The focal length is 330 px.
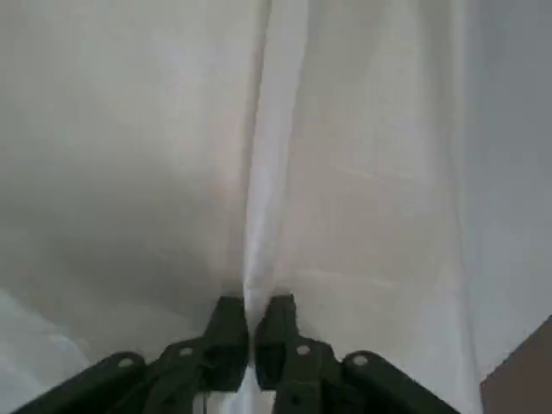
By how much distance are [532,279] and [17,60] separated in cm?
31.2

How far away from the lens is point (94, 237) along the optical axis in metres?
0.153

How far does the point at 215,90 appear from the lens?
0.154 meters

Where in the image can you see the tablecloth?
[361,172]

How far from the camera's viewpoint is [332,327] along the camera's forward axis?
0.571ft

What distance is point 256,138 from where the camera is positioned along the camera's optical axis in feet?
0.519

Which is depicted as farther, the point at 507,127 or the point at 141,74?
the point at 507,127

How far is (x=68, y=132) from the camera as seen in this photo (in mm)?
145

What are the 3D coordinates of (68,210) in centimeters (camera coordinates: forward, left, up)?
(14.9, 9.4, 0.0)

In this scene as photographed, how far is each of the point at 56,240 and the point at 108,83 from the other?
0.242ft

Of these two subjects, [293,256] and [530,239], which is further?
[530,239]

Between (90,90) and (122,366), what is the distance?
0.115m

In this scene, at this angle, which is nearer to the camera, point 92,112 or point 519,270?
point 92,112

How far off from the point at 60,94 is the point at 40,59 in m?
0.014

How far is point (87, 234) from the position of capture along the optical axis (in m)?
0.152

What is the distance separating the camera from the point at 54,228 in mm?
148

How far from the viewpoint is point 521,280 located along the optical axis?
22.4cm

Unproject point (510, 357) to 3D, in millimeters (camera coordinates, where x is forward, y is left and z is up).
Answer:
(233, -163, -104)
